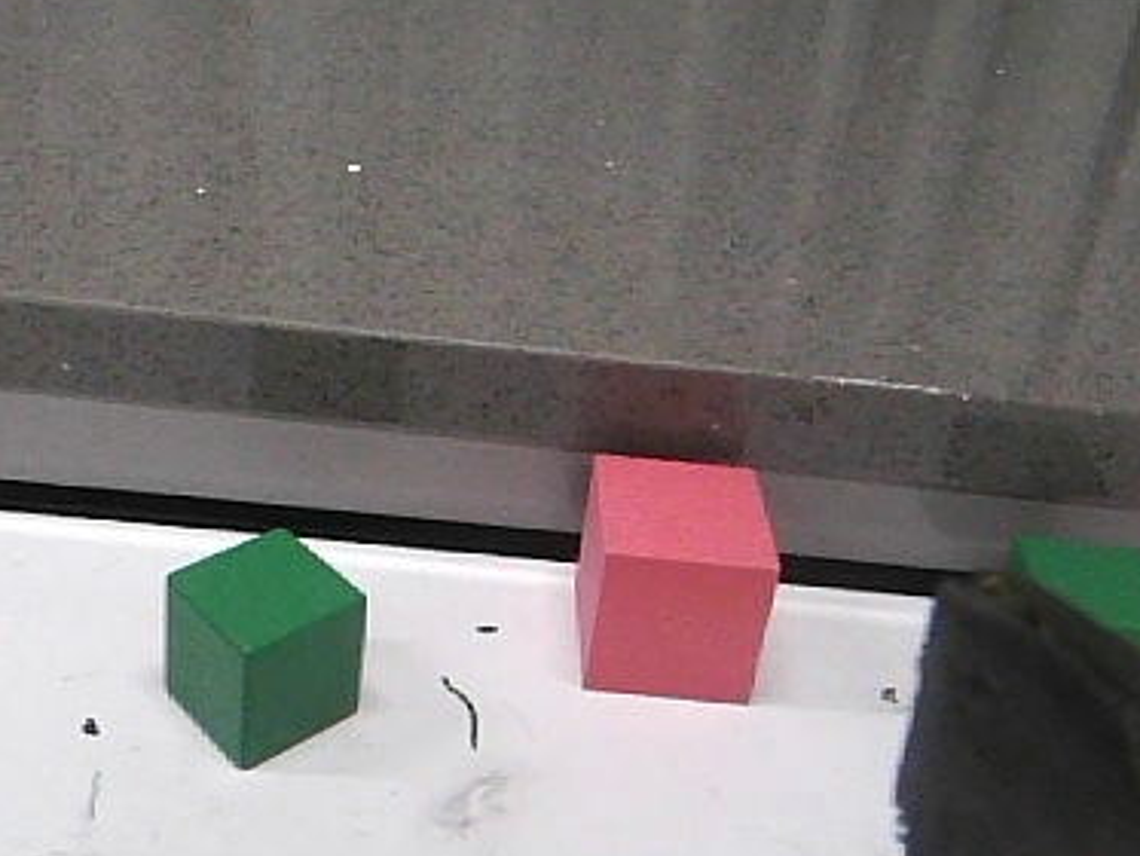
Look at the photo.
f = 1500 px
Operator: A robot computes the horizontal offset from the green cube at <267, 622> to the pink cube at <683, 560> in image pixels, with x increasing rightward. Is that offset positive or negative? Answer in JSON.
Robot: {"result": "positive"}
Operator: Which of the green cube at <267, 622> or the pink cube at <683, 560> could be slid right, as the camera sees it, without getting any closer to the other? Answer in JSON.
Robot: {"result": "the pink cube"}
